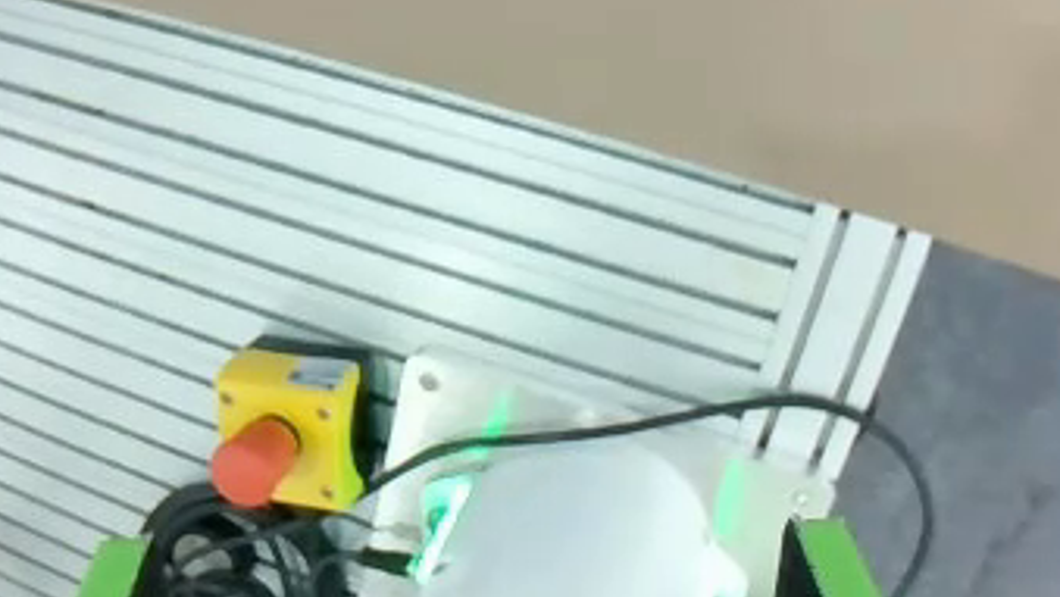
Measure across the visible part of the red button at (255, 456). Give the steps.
True span ≈ 5.0 cm
Edges: (229, 498), (280, 418)
Span in pixels = √((280 − 229)² + (498 − 418)²) = 95 px
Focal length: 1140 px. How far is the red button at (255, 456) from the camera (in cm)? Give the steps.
Distance = focal length × true span ÷ span in pixels = 1140 × 5.0 ÷ 95 = 60.0 cm
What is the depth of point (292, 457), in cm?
58.0
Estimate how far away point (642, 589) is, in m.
0.518
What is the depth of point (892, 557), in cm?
138.7
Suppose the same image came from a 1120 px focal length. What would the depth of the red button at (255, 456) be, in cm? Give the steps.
Distance = focal length × true span ÷ span in pixels = 1120 × 5.0 ÷ 95 = 58.9 cm
